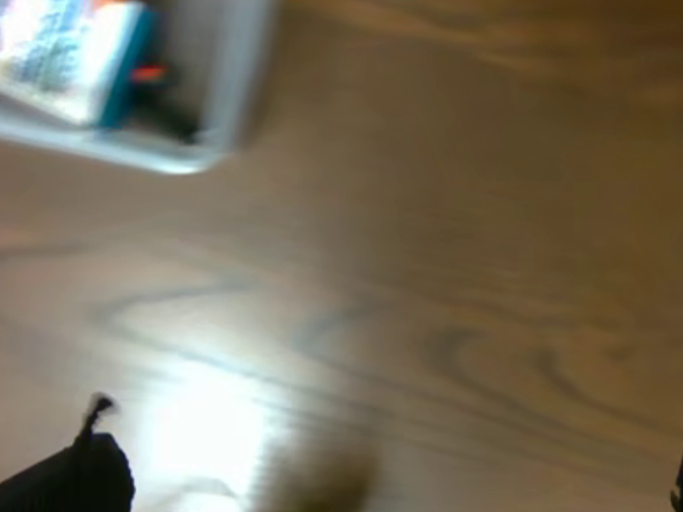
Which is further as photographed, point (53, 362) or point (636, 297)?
point (53, 362)

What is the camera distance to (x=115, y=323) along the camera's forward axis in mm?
411

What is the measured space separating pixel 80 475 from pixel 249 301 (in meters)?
0.317

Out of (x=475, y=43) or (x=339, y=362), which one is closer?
(x=475, y=43)

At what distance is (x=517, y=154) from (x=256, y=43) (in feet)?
0.614

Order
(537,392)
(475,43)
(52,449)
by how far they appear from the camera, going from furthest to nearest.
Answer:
(52,449), (537,392), (475,43)

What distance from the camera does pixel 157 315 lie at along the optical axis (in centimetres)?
40.8

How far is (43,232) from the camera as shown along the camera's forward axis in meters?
0.406

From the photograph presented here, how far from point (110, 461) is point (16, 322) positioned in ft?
1.213

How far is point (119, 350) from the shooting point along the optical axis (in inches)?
16.25

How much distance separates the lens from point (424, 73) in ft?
1.240

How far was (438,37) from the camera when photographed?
1.230 ft

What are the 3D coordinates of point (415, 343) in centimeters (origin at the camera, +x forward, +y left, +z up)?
(39.9, -5.3, -6.2)

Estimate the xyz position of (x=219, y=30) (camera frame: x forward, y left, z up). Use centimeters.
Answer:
(38.3, 7.8, 14.6)

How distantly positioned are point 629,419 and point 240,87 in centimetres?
35.8

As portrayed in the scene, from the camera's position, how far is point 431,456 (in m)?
0.408

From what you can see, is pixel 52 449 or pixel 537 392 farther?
pixel 52 449

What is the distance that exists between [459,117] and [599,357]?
196mm

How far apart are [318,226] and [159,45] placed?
0.509 ft

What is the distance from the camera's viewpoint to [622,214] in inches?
14.94

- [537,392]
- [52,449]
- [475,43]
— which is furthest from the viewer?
[52,449]

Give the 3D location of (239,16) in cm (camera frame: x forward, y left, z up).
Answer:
(38.1, 6.5, 15.4)

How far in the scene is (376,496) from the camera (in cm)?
41.4
